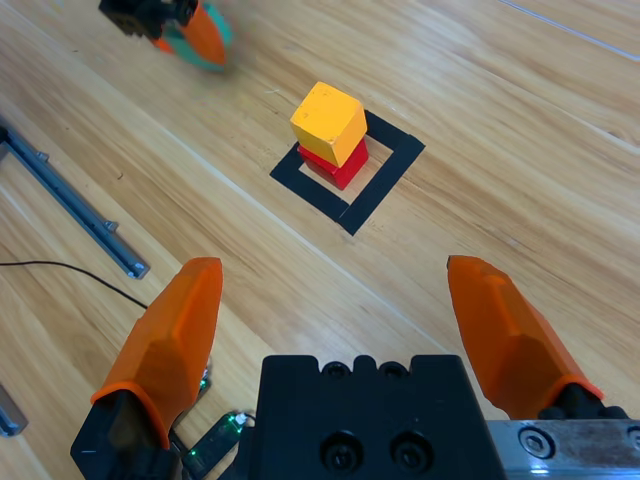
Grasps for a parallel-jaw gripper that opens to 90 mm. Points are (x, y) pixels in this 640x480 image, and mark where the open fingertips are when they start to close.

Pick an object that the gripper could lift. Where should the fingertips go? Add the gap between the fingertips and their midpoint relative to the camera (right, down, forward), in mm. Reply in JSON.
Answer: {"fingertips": [[300, 177], [371, 95]], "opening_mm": 87, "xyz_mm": [13, -89, 310]}

